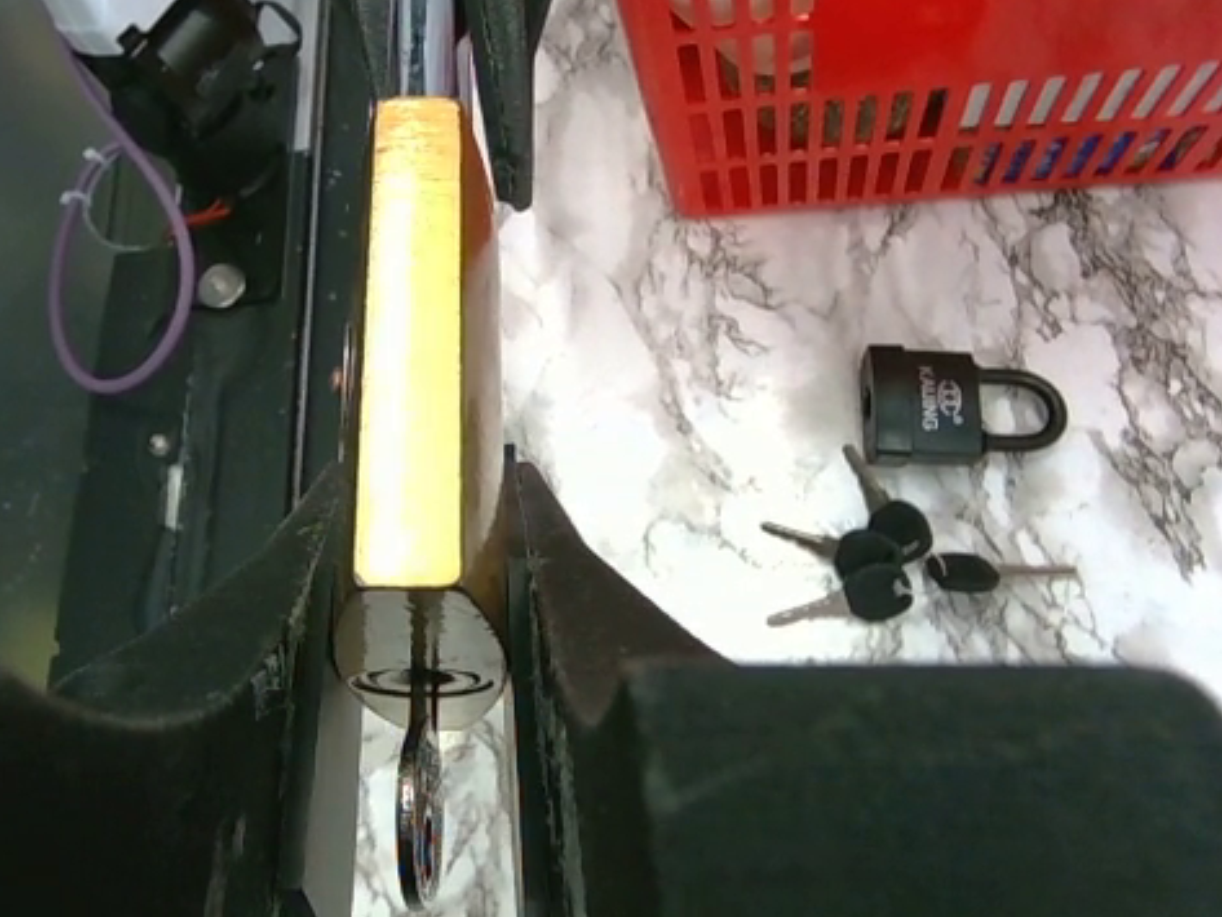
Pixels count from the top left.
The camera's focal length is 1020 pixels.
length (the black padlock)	4 in
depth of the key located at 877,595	18 in
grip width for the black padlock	2 in
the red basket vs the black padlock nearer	The red basket
